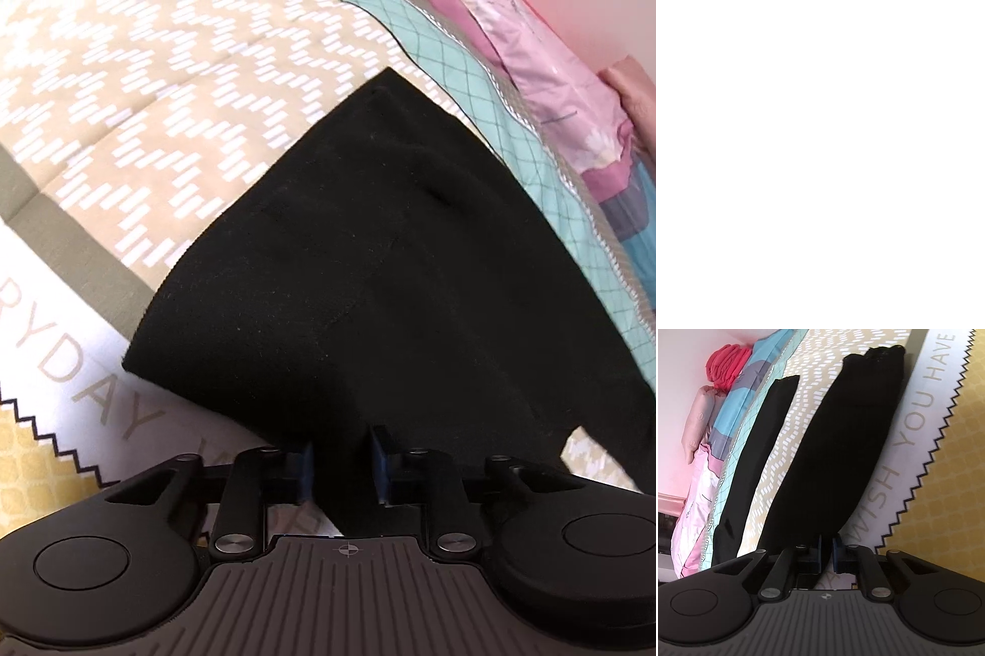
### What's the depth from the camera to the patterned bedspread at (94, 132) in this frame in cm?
14.0 centimetres

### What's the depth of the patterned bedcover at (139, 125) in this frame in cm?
15.3 centimetres

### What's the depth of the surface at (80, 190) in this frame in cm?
13.3 centimetres

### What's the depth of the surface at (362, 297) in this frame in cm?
18.3 centimetres

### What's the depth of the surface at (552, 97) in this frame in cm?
58.3 centimetres

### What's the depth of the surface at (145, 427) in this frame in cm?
12.4 centimetres

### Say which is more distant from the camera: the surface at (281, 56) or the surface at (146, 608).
the surface at (281, 56)

